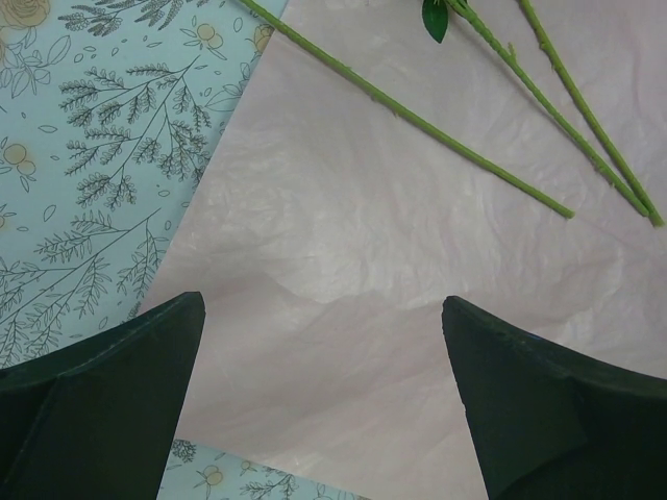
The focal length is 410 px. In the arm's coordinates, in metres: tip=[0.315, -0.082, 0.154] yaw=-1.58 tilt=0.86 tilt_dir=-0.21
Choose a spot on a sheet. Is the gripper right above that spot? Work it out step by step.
Sheet: pixel (331, 226)
Going straight down, the gripper lands at: (281, 273)
Error right in the picture ≈ 0.035 m
Error up in the picture ≈ 0.031 m
Picture right, in the arm's axes = (cos(yaw), sin(yaw)) = (cos(-1.58), sin(-1.58)) = (-0.009, -1.000)
Picture up, in the arm's axes = (-sin(yaw), cos(yaw)) = (1.000, -0.009)
Move = error right * picture right + error up * picture up = 0.035 * (-0.009, -1.000) + 0.031 * (1.000, -0.009) = (0.031, -0.035) m
Goal = tip + move = (0.315, -0.082) + (0.031, -0.035) = (0.346, -0.117) m
Length of the move = sqrt(0.031^2 + (-0.035)^2) = 0.047 m
Lined up (within 0.02 m)? 0.047 >= 0.02, so no
